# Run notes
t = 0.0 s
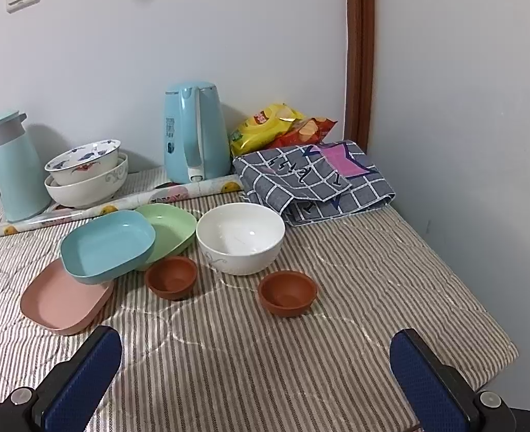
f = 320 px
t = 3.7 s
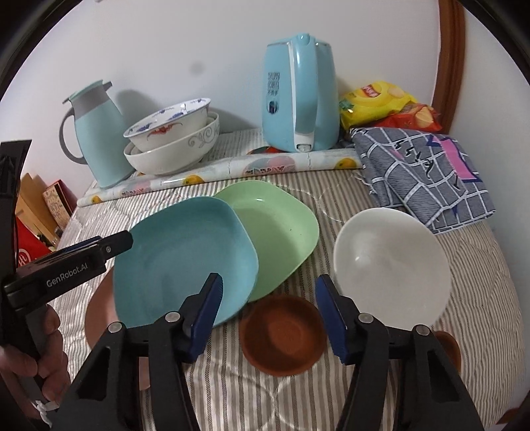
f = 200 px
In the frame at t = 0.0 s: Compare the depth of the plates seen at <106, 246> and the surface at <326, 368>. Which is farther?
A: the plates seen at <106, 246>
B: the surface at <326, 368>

A

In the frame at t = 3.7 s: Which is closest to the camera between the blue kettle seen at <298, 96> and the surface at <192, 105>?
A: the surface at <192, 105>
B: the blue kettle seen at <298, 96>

B

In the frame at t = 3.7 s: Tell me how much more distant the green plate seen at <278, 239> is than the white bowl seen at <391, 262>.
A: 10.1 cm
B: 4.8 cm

B

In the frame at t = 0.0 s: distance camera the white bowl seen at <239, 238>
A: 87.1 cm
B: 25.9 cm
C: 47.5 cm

C

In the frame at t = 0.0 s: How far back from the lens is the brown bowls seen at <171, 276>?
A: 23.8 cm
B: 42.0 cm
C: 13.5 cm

B

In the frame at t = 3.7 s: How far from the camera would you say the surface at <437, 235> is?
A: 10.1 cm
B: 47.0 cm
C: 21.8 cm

C

